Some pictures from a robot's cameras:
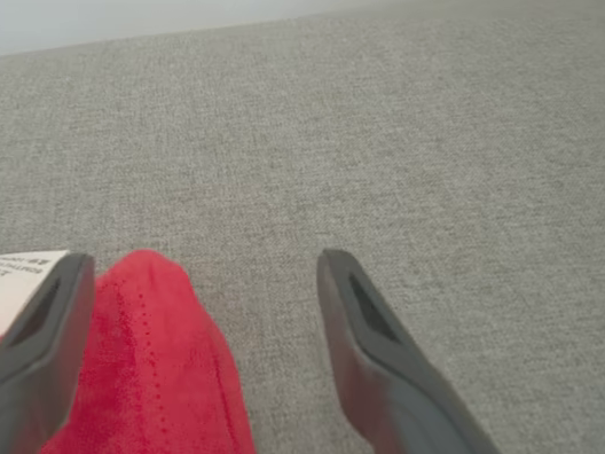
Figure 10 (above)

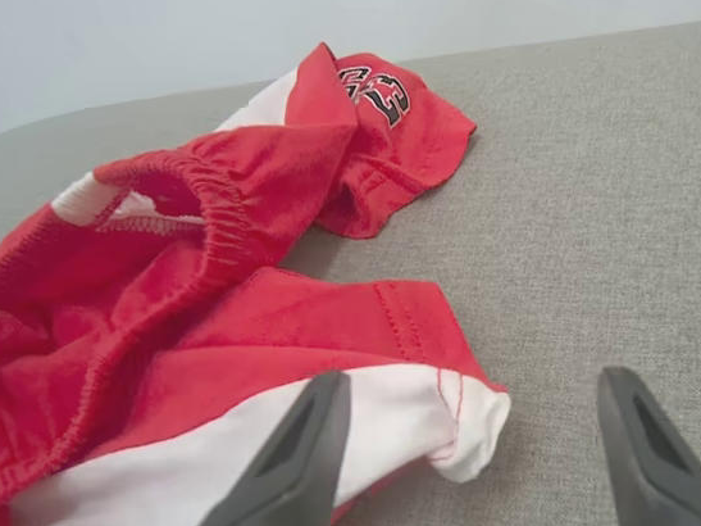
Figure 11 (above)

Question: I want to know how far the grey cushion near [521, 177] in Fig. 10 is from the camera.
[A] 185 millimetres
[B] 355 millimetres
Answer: A

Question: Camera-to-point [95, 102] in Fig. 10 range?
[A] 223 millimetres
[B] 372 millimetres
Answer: A

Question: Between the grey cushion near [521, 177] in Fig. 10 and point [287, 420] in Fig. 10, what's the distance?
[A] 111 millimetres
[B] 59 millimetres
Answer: A

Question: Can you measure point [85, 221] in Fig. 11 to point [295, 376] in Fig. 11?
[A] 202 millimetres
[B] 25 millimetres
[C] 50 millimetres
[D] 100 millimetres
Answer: D

